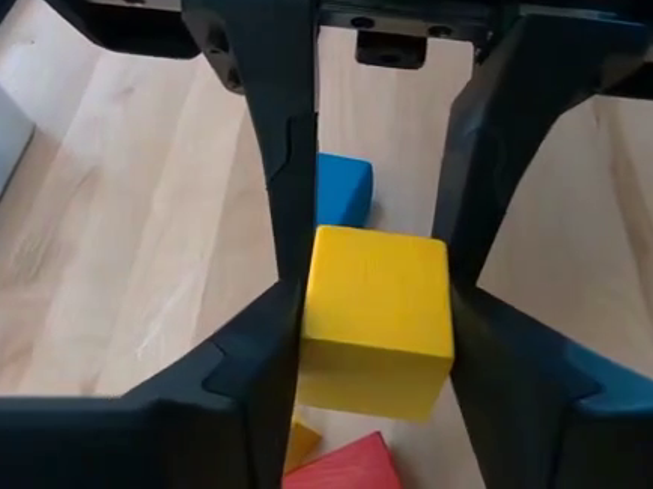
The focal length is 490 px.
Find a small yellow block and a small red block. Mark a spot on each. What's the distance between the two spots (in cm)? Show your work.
Small yellow block: pixel (376, 324), depth: about 9.6 cm
Small red block: pixel (357, 467), depth: about 15.8 cm
Difference in the image plane: about 6.0 cm
Depth difference = 15.8 - 9.6 = 6.2 cm
Total distance = sqrt(difference in the image plane^2 + depth difference^2) = sqrt(6.0^2 + 6.2^2) = 8.6 cm
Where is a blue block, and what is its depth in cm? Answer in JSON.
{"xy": [343, 190], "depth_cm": 21.5}
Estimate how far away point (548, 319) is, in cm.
18.6
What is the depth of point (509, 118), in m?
0.11
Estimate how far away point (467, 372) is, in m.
0.09
